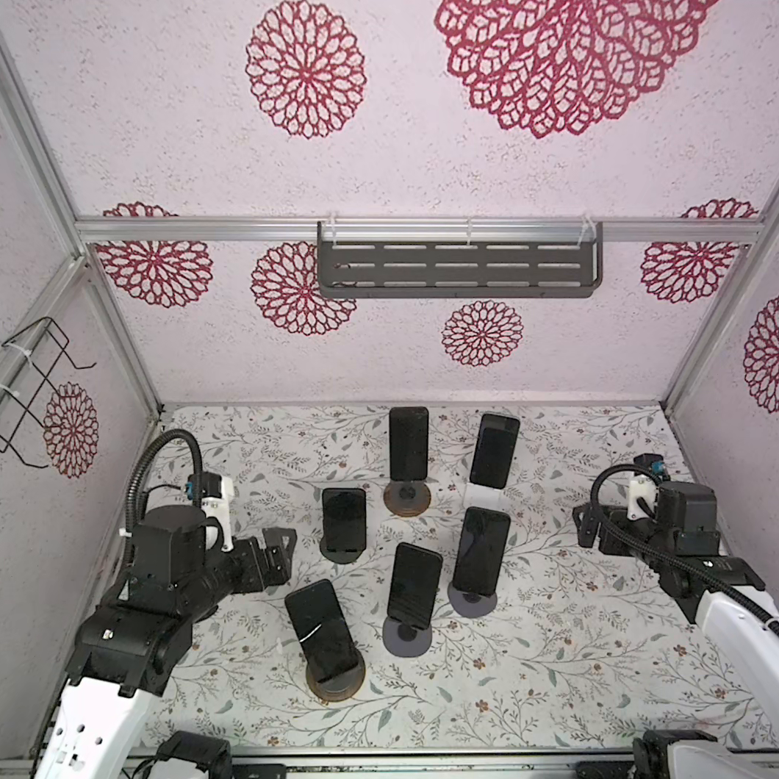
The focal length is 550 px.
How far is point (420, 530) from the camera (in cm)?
103.1
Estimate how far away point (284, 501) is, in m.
1.076
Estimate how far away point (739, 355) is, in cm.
105.6
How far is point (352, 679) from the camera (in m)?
0.851
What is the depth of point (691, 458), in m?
1.215
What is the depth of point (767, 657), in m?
0.496
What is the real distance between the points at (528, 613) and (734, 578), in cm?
39.4
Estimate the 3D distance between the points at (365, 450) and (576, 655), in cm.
56.1
